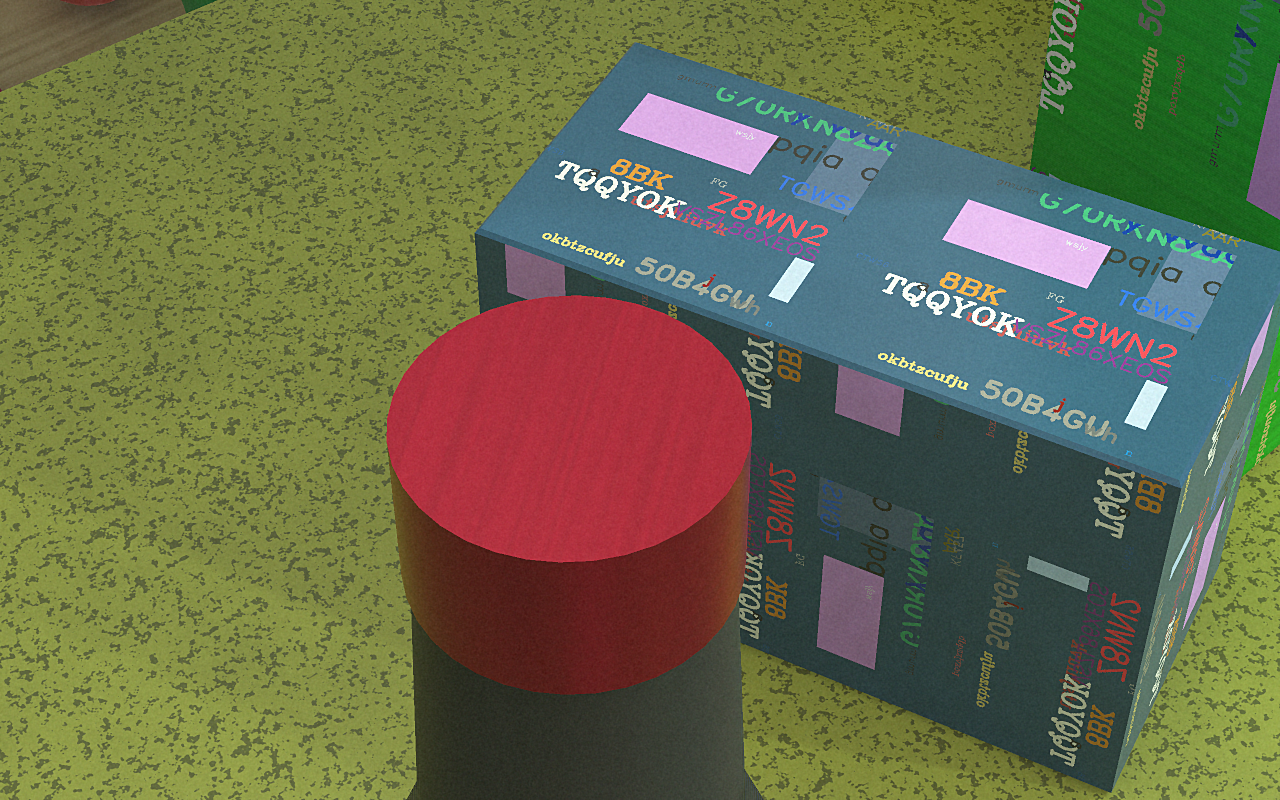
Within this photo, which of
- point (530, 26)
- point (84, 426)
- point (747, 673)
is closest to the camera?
point (747, 673)

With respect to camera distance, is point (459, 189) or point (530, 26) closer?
point (459, 189)

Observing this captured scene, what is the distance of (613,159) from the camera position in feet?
1.481

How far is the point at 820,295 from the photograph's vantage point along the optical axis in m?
0.427

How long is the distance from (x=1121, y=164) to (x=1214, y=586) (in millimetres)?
85

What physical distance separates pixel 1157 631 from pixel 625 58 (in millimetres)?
144

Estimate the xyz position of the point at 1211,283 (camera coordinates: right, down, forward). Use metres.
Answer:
(0.098, -0.020, 0.429)

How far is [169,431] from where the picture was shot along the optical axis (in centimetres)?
52.2

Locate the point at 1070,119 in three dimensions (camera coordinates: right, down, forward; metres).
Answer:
(0.083, -0.054, 0.483)

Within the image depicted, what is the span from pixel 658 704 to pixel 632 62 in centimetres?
27.2

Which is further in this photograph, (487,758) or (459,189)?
(459,189)

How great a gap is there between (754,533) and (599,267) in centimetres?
6.0

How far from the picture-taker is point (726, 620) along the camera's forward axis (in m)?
0.214

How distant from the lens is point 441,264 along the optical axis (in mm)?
557

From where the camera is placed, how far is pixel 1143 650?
428 millimetres

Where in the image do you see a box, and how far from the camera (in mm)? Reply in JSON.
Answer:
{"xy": [926, 391], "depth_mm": 412}

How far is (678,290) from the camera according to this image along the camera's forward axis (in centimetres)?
42.8

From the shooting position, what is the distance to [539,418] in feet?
0.678
